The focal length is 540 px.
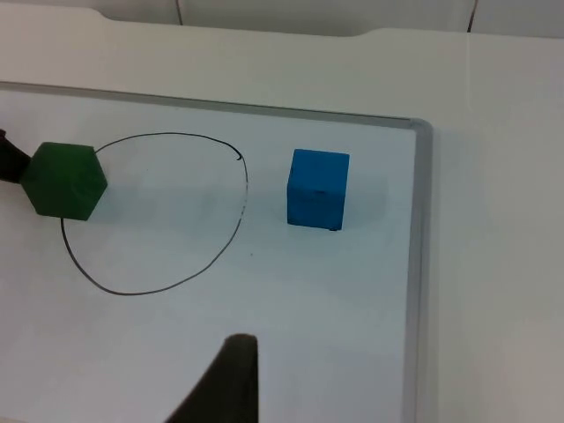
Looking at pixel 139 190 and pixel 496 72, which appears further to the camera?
pixel 496 72

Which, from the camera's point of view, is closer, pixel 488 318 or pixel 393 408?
pixel 393 408

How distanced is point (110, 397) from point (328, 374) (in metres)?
0.155

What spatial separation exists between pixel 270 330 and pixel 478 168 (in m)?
0.264

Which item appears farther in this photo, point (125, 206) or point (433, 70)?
point (433, 70)

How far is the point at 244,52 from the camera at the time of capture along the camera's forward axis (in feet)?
2.224

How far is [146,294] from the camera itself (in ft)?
1.441

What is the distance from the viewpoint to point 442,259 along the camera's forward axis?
0.452 meters

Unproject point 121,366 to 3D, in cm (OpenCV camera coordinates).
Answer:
(-11.8, 10.3, 39.9)

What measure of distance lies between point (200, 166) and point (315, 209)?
0.144 metres

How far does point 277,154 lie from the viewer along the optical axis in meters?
0.543

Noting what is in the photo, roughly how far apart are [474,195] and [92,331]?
1.154 ft

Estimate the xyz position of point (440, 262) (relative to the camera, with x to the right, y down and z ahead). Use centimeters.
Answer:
(13.3, 3.0, 45.0)

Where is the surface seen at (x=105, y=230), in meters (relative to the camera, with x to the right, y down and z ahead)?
(-0.159, 0.003, 0.488)

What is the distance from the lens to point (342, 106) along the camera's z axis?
595mm

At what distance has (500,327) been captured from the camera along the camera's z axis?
16.08 inches

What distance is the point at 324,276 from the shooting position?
1.451 ft

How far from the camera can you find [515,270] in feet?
1.448

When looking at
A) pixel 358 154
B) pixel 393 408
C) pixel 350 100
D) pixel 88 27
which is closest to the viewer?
pixel 393 408

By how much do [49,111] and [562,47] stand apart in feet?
1.984

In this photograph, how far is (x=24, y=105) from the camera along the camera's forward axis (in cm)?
62.0

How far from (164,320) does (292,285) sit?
0.105 m

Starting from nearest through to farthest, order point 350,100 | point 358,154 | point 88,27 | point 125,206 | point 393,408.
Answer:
1. point 393,408
2. point 125,206
3. point 358,154
4. point 350,100
5. point 88,27
